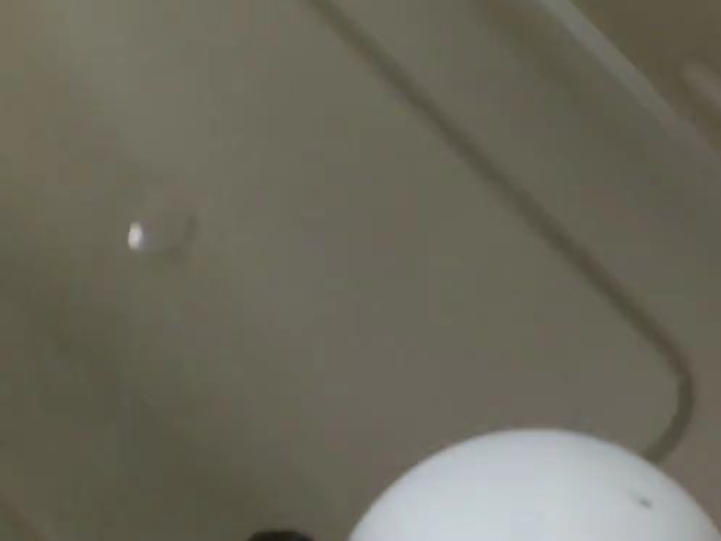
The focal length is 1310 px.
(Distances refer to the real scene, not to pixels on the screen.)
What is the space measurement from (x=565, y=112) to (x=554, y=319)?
0.129ft

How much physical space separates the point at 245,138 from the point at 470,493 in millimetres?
134

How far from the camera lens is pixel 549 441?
12.0 centimetres

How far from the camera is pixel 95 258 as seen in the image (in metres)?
0.231

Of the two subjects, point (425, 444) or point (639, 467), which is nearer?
point (639, 467)

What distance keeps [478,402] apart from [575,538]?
0.386ft

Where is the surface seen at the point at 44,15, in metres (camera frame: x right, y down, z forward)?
(-0.056, -0.045, 0.242)

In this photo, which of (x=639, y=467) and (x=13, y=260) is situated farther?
(x=13, y=260)

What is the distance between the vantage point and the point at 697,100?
9.33 inches

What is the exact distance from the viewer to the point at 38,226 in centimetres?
23.2

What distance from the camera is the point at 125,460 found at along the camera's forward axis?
0.222m

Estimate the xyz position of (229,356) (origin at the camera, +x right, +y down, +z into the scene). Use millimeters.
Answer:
(-22, 15, 227)

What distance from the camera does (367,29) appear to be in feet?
0.798

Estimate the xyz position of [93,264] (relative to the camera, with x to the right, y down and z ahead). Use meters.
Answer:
(-0.045, -0.001, 0.231)

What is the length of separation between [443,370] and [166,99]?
0.226ft

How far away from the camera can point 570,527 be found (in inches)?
4.30

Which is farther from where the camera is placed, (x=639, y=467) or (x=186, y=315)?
(x=186, y=315)

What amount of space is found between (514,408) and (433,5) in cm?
7.7

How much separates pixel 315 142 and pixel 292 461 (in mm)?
57

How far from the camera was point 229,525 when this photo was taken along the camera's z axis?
0.721 feet

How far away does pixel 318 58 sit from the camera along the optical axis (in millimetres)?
241
